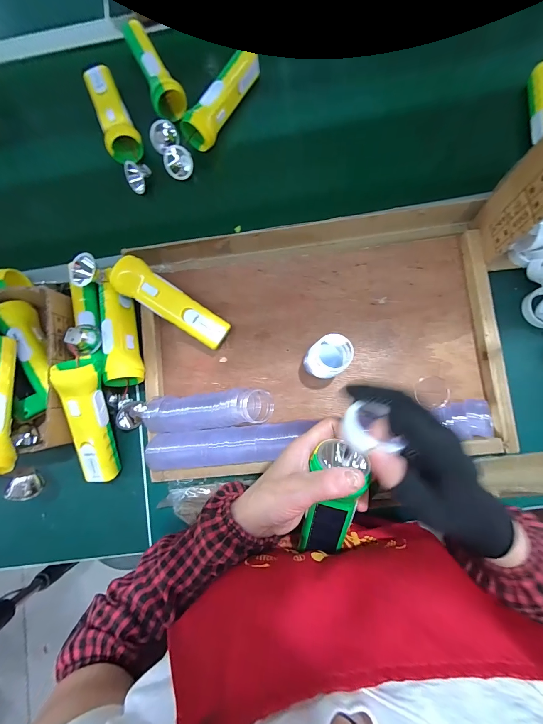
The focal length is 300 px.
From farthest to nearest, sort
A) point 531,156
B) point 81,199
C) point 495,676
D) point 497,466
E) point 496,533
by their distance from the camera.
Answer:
1. point 81,199
2. point 497,466
3. point 531,156
4. point 496,533
5. point 495,676

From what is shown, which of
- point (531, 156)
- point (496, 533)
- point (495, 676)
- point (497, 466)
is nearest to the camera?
point (495, 676)

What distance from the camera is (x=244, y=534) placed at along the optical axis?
10.31 inches

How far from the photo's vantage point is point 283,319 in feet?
1.422

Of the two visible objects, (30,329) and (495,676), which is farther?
(30,329)

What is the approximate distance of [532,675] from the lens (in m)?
0.177

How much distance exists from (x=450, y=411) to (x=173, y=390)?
364mm

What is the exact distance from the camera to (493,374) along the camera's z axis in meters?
0.388

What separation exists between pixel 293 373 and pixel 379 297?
166mm

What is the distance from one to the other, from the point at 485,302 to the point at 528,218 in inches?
4.13

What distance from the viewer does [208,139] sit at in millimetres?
460

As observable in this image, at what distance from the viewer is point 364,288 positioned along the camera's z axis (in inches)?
17.01

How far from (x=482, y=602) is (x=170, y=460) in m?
0.338

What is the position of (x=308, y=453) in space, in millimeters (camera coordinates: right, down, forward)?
(34, 84, 270)

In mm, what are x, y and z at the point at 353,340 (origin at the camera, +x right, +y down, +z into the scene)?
(118, -31, 426)

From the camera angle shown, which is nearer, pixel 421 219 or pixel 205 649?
pixel 205 649

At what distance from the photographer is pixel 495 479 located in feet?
1.257

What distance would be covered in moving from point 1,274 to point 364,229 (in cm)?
51.6

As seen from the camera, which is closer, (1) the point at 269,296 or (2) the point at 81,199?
(1) the point at 269,296

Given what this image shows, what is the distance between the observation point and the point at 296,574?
230 millimetres

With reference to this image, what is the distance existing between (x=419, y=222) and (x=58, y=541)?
0.736 metres

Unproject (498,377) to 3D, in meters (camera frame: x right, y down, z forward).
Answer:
(0.293, 0.020, 0.386)

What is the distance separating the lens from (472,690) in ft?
0.541
